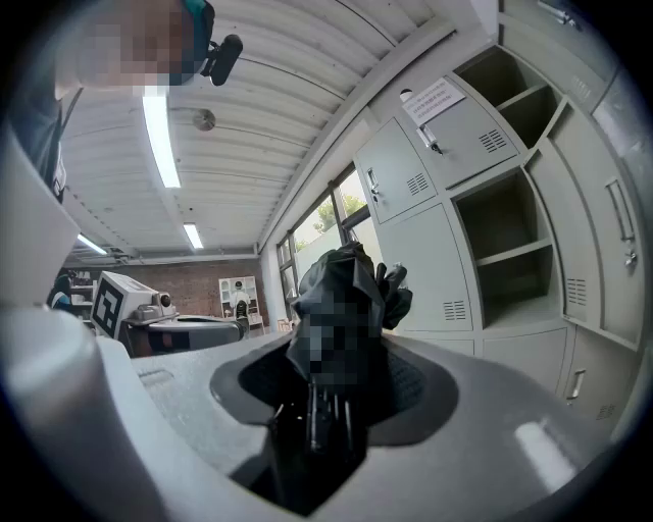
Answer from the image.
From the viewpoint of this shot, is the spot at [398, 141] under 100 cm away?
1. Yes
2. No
1.

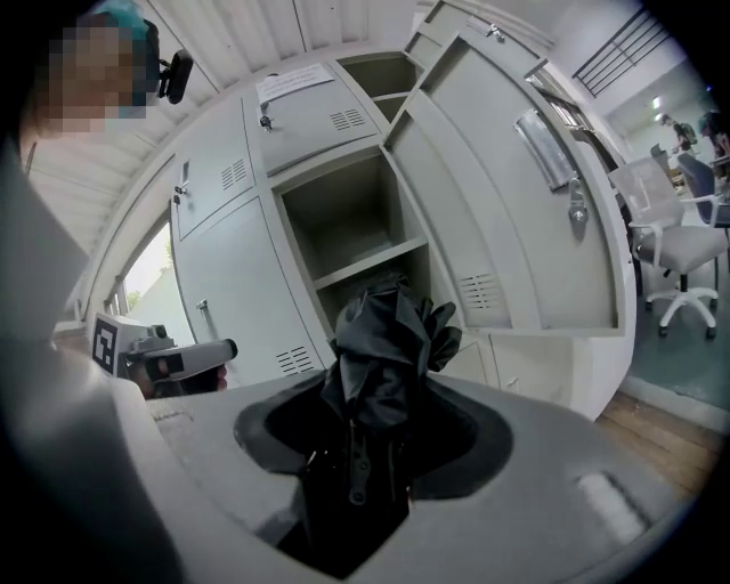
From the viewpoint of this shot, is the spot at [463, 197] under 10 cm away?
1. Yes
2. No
2.

